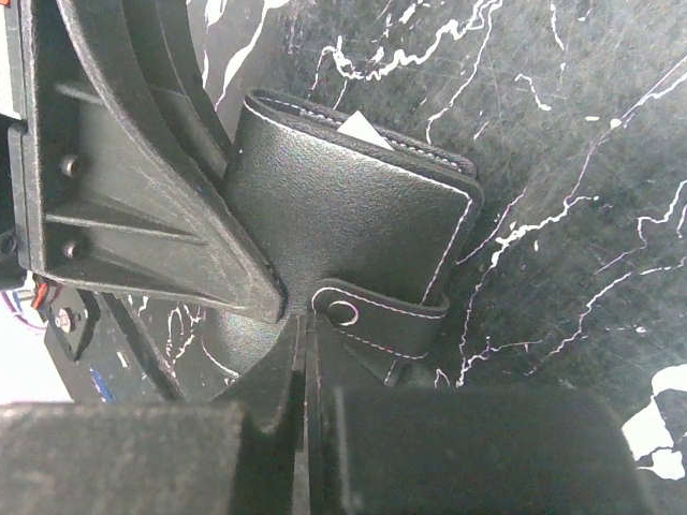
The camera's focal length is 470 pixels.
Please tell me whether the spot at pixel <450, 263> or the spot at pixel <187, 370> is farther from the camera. the spot at pixel <187, 370>
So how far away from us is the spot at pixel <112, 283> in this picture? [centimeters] 15.0 cm
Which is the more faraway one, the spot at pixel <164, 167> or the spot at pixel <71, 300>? the spot at pixel <71, 300>
